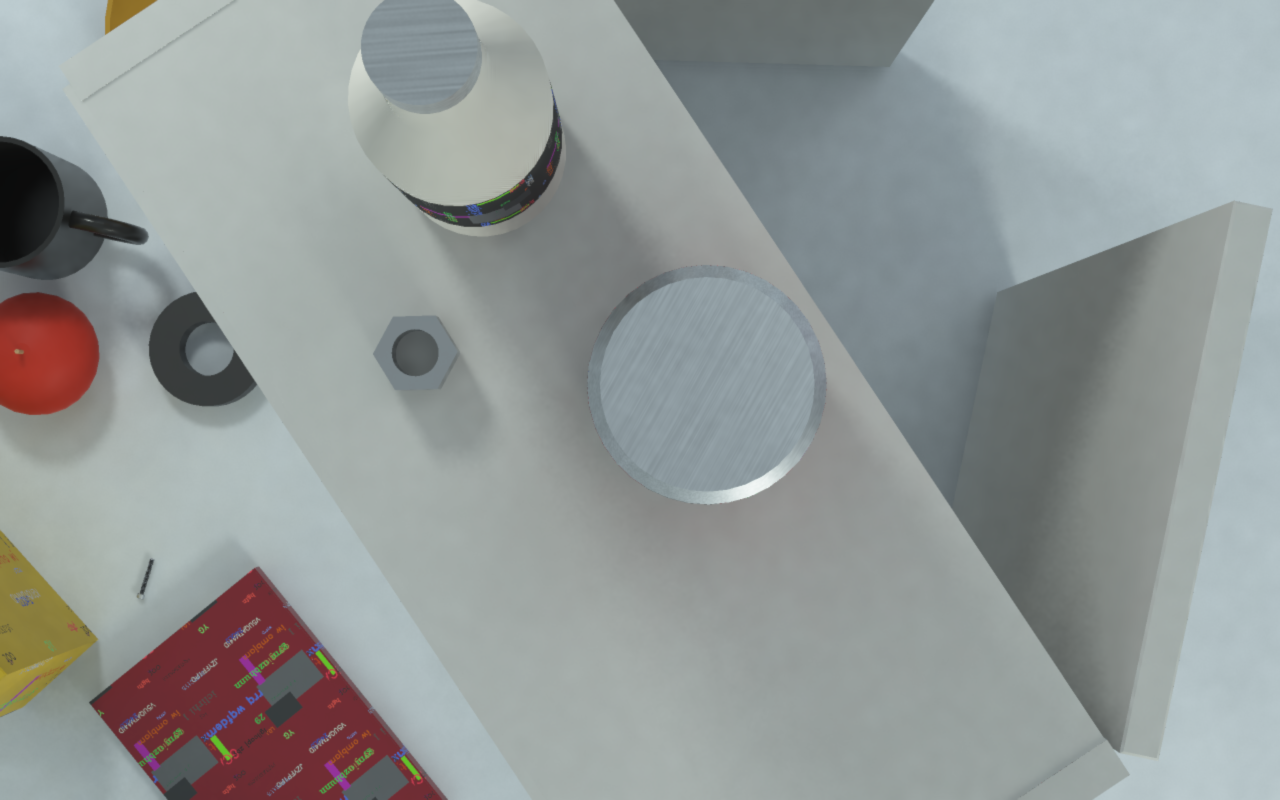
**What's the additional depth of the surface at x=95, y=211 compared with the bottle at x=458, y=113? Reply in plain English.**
The depth gap between the bottle at x=458, y=113 and the farther surface at x=95, y=211 is 2.4 feet.

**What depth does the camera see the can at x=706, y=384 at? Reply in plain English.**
The estimated depth of the can at x=706, y=384 from the camera is 2.4 feet.

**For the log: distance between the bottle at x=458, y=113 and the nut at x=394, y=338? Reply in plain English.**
The 3D distance between the bottle at x=458, y=113 and the nut at x=394, y=338 comes to 0.6 feet.

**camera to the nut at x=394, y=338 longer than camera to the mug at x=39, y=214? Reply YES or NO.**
NO

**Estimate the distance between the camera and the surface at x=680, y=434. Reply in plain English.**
Judging by eye, the surface at x=680, y=434 is 2.4 feet from the camera.

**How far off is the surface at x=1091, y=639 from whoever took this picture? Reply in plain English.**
Relative to the camera, the surface at x=1091, y=639 sits at a depth of 3.0 feet.

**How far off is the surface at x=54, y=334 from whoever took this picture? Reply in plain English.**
The distance between the lens and the surface at x=54, y=334 is 4.4 feet.

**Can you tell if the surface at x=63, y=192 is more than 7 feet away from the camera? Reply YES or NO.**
NO

